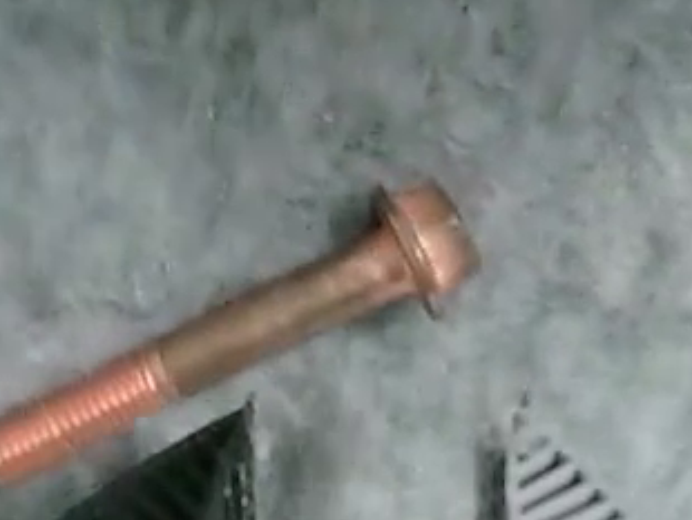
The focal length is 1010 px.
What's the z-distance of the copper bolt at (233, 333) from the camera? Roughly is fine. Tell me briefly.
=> Estimated at 151 millimetres.
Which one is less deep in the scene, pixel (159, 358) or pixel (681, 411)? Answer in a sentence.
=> Pixel (159, 358) is closer.
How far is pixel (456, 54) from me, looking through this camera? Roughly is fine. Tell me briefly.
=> Maybe 144 millimetres.
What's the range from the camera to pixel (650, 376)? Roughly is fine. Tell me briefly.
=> About 178 millimetres from the camera.
